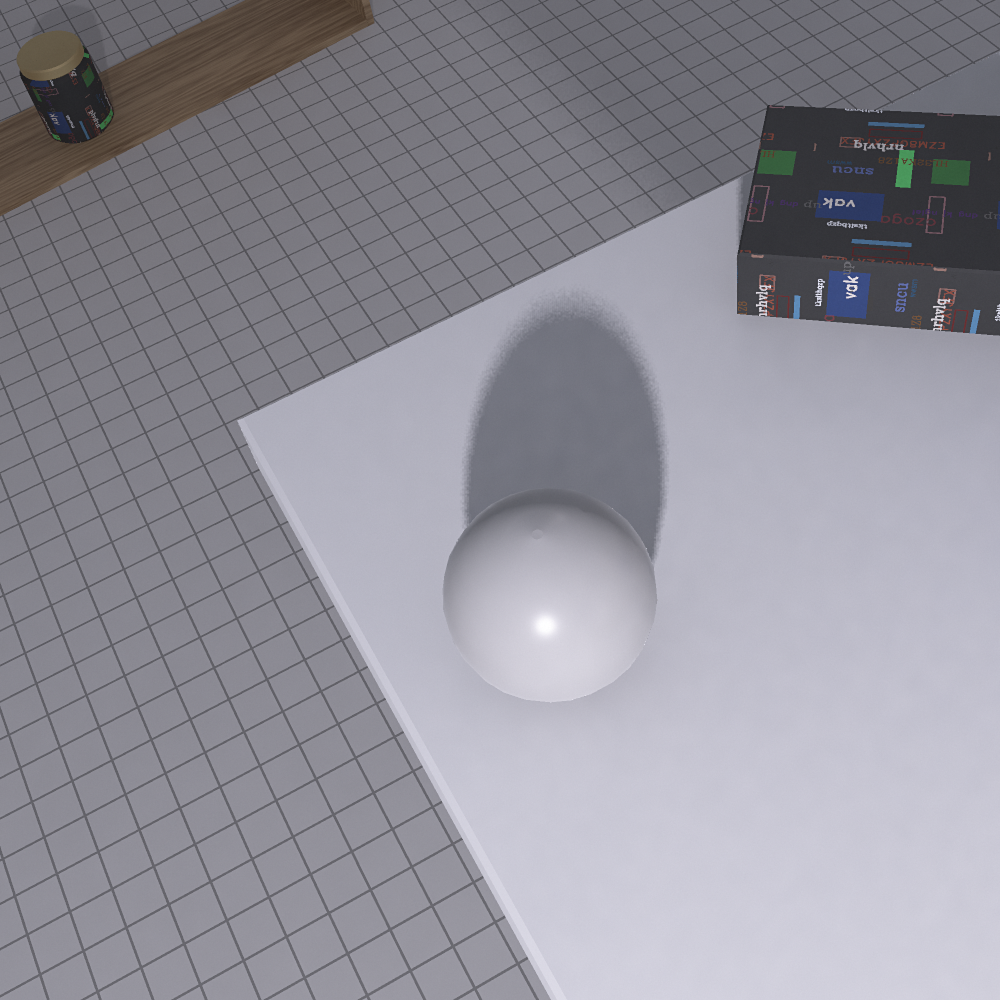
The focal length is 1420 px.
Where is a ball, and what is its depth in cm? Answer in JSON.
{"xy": [549, 594], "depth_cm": 34.9}
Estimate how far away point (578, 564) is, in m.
0.351
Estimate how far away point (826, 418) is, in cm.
43.4
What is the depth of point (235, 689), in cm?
129.9
